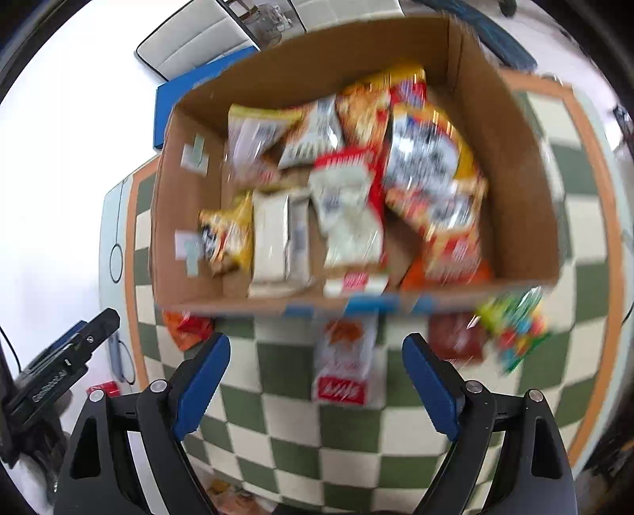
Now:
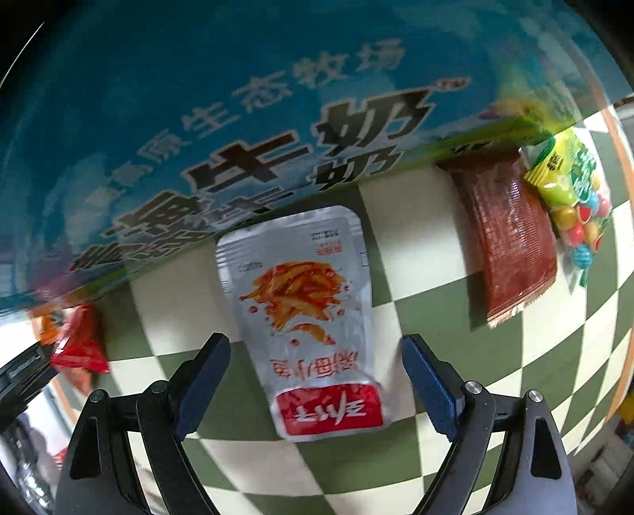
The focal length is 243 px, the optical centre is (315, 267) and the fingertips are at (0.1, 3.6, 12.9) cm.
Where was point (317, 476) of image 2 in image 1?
[321, 430]
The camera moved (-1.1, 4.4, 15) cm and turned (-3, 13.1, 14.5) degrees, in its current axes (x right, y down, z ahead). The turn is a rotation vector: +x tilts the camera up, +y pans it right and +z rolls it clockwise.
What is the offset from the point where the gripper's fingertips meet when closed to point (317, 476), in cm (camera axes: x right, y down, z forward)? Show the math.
Match in image 1: (321, 430)
Lens distortion: too large to triangulate
Depth: about 14.0 cm
Right of the camera: about 0.2 cm
Down from the camera: about 16.7 cm
From the fingertips = (right, down, depth) - fingertips = (0.2, 16.7, 14.0) - (0.1, 3.6, 12.9) = (0.1, 13.1, 1.1) cm
If I closed now, would that point be between the fingertips? no
